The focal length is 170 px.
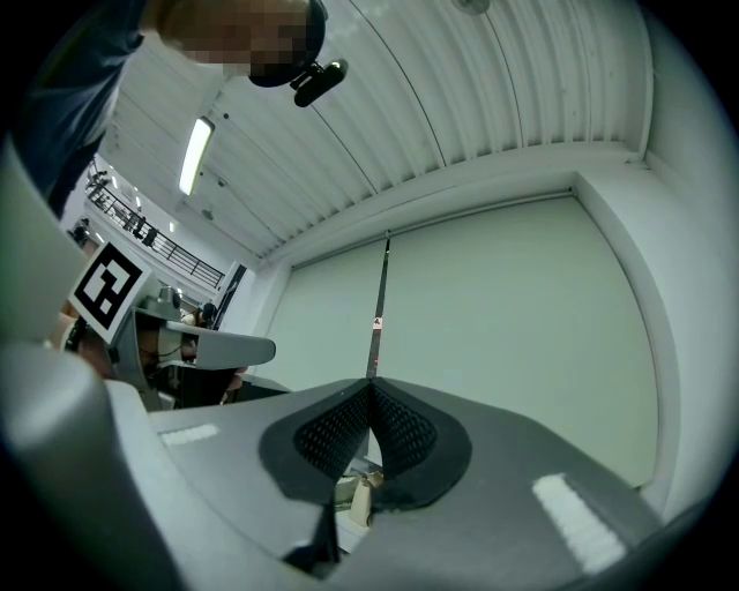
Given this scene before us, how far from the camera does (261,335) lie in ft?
6.639

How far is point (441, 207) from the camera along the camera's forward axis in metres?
1.315

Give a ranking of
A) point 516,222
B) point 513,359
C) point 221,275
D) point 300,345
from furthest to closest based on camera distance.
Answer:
point 221,275
point 300,345
point 516,222
point 513,359

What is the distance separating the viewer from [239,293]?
314.9 centimetres

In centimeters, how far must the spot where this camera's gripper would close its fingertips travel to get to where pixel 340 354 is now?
131.8

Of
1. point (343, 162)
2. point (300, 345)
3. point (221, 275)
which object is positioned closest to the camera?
point (343, 162)

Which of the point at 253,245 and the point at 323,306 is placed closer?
the point at 323,306

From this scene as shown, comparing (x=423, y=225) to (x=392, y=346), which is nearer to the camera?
(x=392, y=346)

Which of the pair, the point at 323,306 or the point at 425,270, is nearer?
the point at 425,270

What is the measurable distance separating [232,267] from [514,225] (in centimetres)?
847.0

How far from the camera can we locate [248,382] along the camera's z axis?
27.03 inches

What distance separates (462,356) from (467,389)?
0.182 m

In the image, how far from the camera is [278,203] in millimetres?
1858

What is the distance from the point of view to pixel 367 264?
164.4 cm

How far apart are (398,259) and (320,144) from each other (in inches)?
48.86

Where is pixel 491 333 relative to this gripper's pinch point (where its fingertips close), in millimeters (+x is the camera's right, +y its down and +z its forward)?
(650, 170, 728)

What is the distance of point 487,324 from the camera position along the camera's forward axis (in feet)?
2.836

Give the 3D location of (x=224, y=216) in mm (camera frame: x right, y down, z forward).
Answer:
(-2267, -1157, 2061)

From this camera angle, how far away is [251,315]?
2209mm

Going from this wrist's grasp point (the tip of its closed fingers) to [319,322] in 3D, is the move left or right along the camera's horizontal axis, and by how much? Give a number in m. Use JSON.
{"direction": "left", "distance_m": 0.514}

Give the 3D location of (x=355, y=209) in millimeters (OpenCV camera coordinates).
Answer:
(-194, -880, 1748)

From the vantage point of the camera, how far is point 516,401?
614mm

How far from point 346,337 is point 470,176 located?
161.2 cm

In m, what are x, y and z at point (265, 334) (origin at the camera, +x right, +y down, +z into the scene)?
(-1.430, 0.556, 2.058)

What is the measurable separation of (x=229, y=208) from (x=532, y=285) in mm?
3374

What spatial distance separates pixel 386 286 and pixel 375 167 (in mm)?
1089

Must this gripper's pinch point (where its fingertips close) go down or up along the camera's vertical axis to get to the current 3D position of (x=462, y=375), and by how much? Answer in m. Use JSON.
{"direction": "down", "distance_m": 0.398}
